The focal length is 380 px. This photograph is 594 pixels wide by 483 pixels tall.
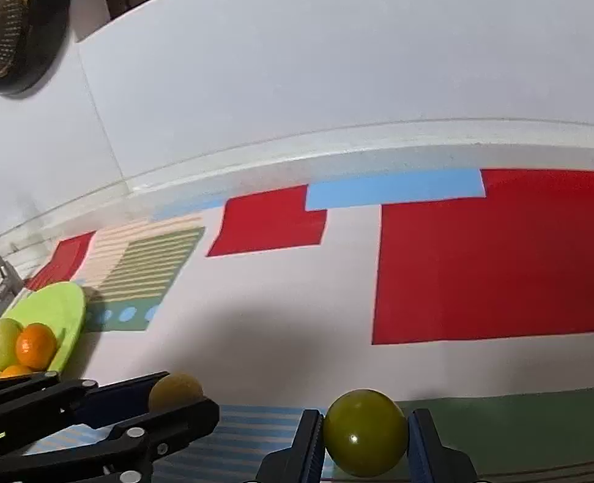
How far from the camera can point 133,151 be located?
0.40m

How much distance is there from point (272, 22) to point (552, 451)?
0.37 m

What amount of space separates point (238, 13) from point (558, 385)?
0.37 metres

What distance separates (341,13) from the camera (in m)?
0.28

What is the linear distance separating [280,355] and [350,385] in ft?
0.16

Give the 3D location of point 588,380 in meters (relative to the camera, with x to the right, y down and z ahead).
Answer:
(0.143, 0.063, 0.136)

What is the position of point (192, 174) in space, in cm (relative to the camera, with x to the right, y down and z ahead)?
(-11.6, -7.6, 40.3)

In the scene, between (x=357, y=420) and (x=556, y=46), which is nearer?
(x=357, y=420)

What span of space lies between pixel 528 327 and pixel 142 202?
0.41 m

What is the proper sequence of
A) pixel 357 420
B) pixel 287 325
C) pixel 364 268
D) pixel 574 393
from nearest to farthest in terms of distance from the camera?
pixel 357 420 → pixel 574 393 → pixel 287 325 → pixel 364 268

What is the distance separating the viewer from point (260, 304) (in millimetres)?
253

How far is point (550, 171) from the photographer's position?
11.04 inches

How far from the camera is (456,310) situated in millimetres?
201

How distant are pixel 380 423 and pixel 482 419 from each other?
79mm

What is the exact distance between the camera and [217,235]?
0.35 metres

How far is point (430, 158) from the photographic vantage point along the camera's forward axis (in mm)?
322

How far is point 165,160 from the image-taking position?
0.40 meters

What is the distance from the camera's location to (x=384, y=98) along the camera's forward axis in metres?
0.32

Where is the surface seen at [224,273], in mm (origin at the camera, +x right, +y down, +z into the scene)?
(-58, 24, 298)

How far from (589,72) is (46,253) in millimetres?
717

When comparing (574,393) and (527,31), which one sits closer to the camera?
(574,393)

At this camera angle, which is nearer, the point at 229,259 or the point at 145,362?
the point at 145,362

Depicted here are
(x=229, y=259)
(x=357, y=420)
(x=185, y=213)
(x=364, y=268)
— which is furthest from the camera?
(x=185, y=213)
